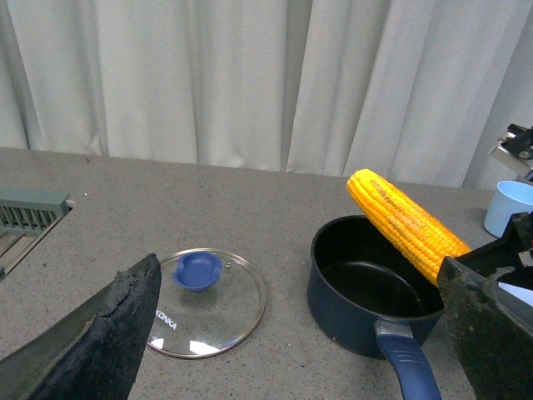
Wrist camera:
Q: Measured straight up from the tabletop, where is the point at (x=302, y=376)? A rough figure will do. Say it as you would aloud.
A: zero centimetres
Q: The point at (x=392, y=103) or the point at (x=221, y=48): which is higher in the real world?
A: the point at (x=221, y=48)
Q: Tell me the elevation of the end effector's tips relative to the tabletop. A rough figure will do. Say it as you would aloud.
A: twenty-eight centimetres
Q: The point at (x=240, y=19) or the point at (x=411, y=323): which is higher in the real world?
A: the point at (x=240, y=19)
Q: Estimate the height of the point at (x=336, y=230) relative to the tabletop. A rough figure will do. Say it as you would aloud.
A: eight centimetres
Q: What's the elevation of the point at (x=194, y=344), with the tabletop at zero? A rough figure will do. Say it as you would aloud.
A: zero centimetres
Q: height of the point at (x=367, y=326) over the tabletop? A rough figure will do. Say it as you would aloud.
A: six centimetres
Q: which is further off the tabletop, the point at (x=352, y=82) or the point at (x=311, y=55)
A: the point at (x=311, y=55)
